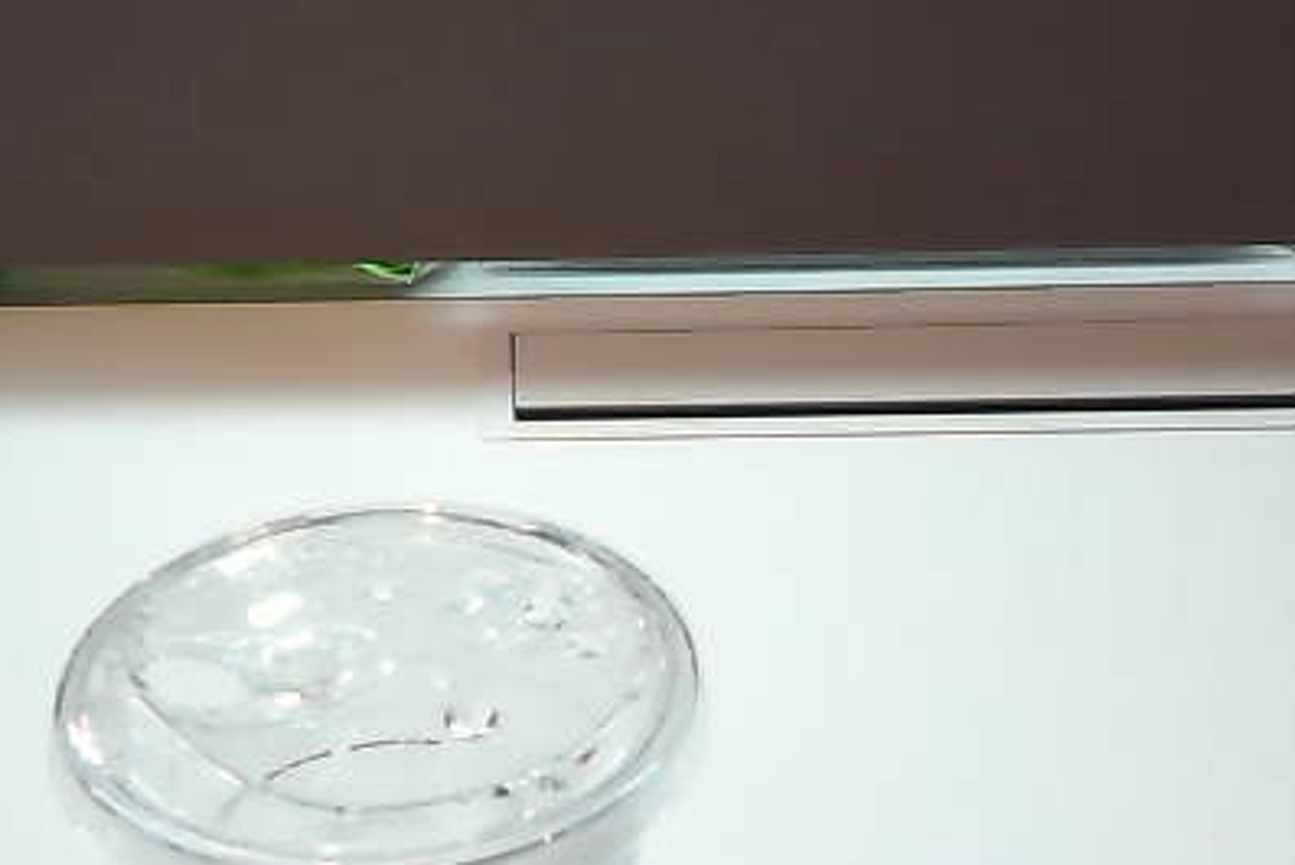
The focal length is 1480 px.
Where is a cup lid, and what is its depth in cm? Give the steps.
Pixel: (366, 690)
Edge pixels: (56, 717), (697, 668)
Apparent span = √((697 − 56)² + (717 − 668)²) = 643 px
True span ≈ 9.1 cm
Distance from the camera = focal length × true span / apparent span = 1480 × 9.1 / 643 = 20.9 cm
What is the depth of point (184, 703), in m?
0.205
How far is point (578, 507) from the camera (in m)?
0.511
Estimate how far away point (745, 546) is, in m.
0.485
